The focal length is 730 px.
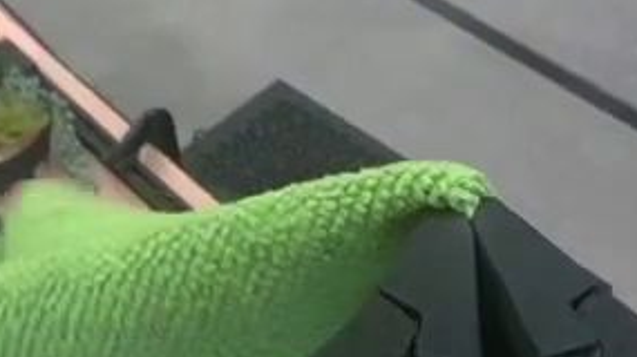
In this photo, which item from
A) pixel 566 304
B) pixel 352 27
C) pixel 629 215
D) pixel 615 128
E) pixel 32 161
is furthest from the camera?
pixel 352 27

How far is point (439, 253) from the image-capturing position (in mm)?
85

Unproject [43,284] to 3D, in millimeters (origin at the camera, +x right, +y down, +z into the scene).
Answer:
(-48, 18, 134)

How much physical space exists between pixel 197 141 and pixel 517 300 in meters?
1.027

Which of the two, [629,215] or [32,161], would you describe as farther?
[629,215]

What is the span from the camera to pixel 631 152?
1849 millimetres

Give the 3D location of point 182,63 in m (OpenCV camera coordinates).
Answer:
(-0.378, -0.326, 2.051)

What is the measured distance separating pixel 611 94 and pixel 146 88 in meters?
1.295

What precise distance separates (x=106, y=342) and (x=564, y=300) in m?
0.083

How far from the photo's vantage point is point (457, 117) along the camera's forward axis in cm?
192.9

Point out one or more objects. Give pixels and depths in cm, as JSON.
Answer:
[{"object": "green towel", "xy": [425, 193], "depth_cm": 10.6}]

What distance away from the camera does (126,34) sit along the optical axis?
7.009ft

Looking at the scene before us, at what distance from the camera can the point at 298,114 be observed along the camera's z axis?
1.120m

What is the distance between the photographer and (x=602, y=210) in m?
1.725

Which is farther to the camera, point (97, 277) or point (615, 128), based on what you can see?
point (615, 128)

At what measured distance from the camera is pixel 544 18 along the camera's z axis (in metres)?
2.213

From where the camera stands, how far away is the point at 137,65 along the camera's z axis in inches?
80.61

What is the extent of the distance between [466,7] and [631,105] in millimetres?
604
